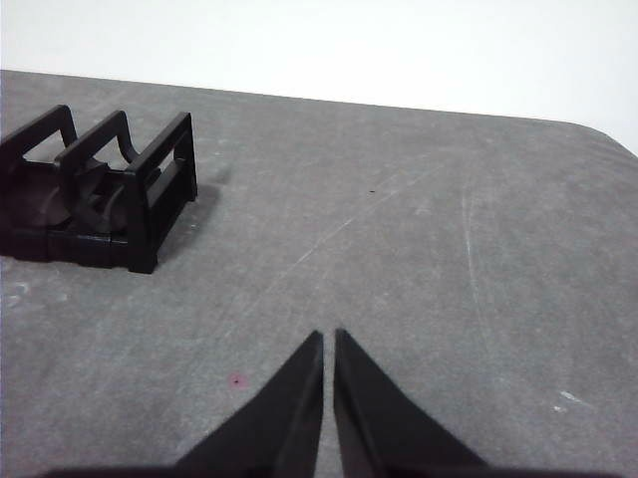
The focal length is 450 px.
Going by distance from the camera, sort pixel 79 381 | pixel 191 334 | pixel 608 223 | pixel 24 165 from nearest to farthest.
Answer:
pixel 79 381, pixel 191 334, pixel 24 165, pixel 608 223

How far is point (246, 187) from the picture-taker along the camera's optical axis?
43.6cm

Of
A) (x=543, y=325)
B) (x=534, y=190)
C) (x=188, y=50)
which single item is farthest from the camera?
(x=188, y=50)

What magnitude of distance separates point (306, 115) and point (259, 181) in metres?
0.217

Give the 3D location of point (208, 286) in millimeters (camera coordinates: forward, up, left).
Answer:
(312, -34, 82)

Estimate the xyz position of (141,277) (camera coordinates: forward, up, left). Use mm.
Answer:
(313, -28, 129)

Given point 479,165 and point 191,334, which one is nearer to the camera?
point 191,334

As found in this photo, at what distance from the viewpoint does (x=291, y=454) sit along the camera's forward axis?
0.076m

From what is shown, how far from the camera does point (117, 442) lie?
214 millimetres

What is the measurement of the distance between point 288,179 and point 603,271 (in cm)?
29.5

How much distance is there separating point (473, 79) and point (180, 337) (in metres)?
0.584

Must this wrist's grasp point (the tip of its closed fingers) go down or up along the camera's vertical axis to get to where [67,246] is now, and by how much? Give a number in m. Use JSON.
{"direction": "up", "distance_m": 0.024}

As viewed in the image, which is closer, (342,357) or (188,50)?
(342,357)

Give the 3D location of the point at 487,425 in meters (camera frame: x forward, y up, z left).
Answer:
(0.241, -0.101, -0.086)

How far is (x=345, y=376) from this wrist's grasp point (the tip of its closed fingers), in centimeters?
2.9

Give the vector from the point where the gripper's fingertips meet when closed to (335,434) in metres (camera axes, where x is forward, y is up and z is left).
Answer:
(0.104, -0.070, -0.003)

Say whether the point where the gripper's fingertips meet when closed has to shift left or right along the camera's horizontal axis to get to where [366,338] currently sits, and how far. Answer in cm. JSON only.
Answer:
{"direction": "right", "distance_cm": 2.4}

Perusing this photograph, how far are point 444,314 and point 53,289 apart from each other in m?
0.261

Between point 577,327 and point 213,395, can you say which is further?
point 577,327

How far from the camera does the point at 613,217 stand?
45.8cm

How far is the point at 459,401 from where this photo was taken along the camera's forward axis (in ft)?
0.828

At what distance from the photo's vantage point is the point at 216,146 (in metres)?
0.510

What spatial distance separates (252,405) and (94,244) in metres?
0.271

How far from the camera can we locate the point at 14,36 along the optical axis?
0.648m

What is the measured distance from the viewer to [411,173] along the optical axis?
500 mm

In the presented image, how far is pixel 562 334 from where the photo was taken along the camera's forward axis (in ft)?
1.005

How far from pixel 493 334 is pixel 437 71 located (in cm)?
48.3
